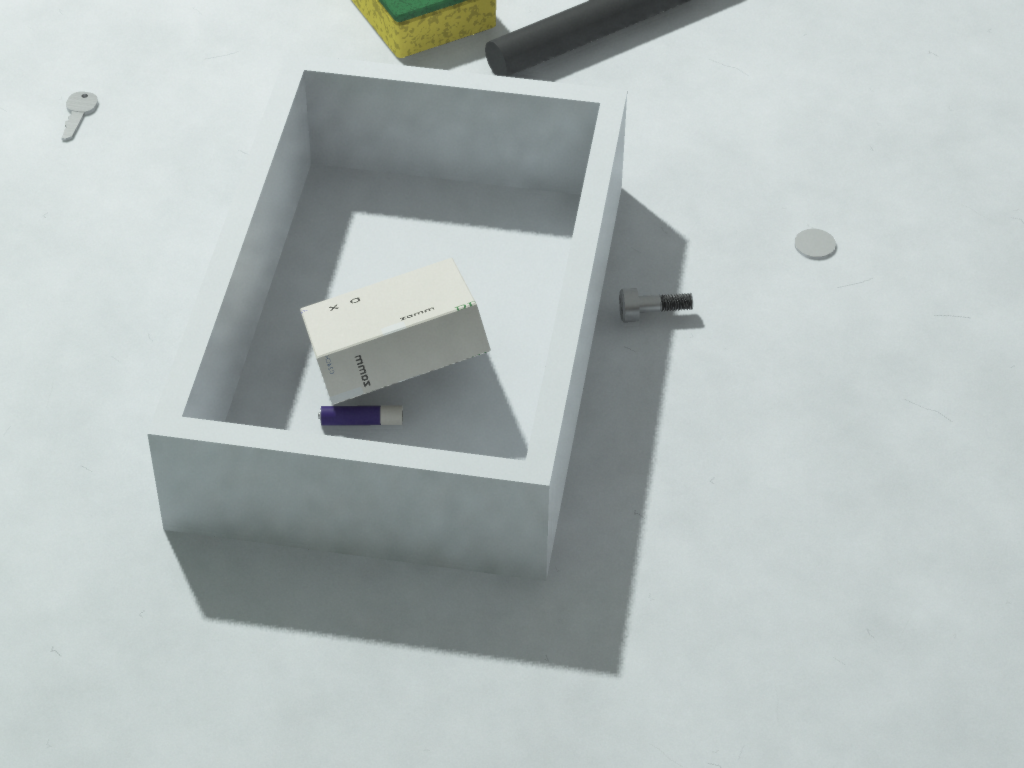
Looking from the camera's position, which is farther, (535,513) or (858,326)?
(858,326)

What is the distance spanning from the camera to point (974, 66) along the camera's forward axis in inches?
55.86

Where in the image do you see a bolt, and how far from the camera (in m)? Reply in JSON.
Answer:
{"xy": [650, 303], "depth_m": 1.255}

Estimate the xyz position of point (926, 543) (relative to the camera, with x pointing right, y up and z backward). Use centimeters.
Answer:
(21.4, -8.2, -115.7)

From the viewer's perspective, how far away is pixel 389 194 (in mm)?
1329

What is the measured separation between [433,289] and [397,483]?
0.14 meters

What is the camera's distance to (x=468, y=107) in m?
1.29

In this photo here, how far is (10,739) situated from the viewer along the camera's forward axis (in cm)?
107.1

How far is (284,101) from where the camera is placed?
1.27m

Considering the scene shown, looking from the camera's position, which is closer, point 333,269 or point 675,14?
point 333,269

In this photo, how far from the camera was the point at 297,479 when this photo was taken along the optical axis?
3.644 feet

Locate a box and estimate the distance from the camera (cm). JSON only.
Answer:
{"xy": [395, 330], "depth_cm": 116.9}

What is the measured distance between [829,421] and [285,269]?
32.2 cm

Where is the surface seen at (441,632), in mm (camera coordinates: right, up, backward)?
(-35, -124, -1116)

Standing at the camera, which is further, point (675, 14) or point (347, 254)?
point (675, 14)

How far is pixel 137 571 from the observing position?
1.14 meters

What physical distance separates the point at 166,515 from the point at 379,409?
12.9 centimetres

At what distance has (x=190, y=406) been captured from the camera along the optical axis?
1.13m

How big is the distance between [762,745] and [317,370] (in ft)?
1.08
